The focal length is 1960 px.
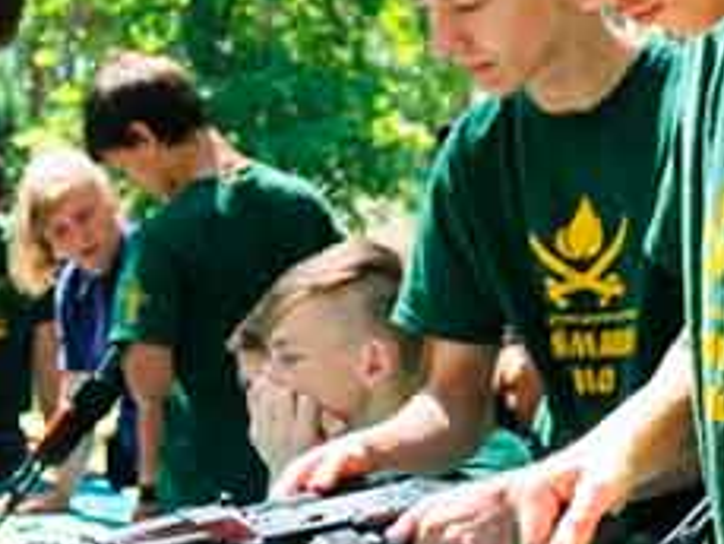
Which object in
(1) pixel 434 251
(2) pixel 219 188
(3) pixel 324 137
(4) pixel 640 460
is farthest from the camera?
(3) pixel 324 137

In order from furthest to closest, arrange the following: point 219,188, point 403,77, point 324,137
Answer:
point 403,77 → point 324,137 → point 219,188

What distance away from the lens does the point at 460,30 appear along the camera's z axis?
3538 millimetres

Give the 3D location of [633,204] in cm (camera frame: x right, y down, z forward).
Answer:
(47, -12, 344)

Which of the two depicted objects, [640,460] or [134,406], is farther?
[134,406]

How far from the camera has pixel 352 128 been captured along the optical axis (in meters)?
15.8

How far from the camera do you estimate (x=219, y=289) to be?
5778 mm

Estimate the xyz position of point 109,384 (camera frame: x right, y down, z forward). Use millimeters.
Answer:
(-786, 349, 6043)

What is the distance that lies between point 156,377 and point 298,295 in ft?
5.03

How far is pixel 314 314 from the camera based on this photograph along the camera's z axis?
4.29m

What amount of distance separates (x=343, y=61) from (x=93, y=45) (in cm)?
231

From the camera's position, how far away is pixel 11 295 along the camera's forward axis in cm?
742

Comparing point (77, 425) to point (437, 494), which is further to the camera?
point (77, 425)

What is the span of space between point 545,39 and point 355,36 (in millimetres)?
13551

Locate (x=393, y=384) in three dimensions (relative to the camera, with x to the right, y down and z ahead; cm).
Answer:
(7, 24, 422)

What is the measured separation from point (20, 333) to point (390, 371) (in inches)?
139

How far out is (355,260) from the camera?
4.40 m

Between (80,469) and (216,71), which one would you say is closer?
(80,469)

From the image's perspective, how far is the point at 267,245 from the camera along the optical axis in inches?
230

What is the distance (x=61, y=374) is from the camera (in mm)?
7919

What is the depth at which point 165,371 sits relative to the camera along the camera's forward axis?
5.79 metres

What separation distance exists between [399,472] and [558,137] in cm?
67

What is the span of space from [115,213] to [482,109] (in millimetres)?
3396
